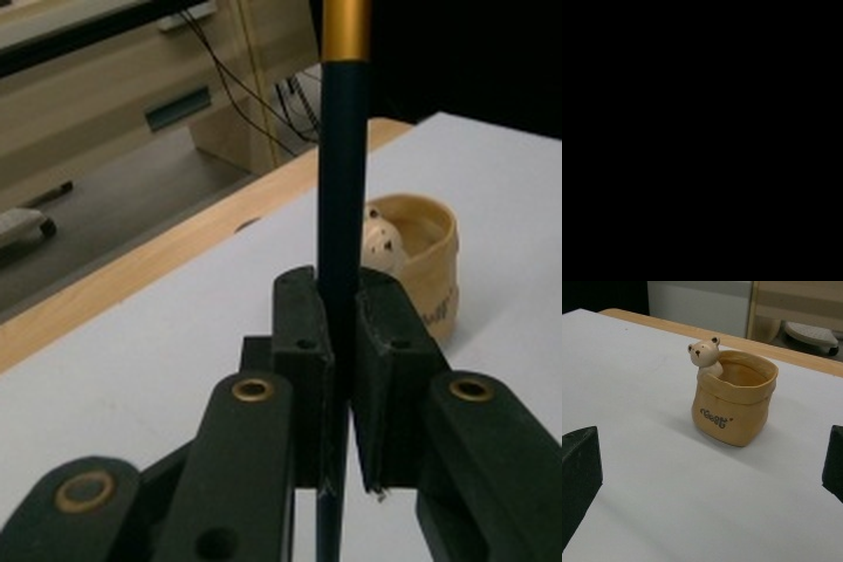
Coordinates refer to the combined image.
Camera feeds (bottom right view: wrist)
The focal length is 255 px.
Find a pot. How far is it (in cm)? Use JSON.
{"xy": [734, 398], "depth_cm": 23.3}
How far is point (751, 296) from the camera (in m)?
1.407
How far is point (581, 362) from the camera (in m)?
0.428
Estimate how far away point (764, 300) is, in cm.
139.2
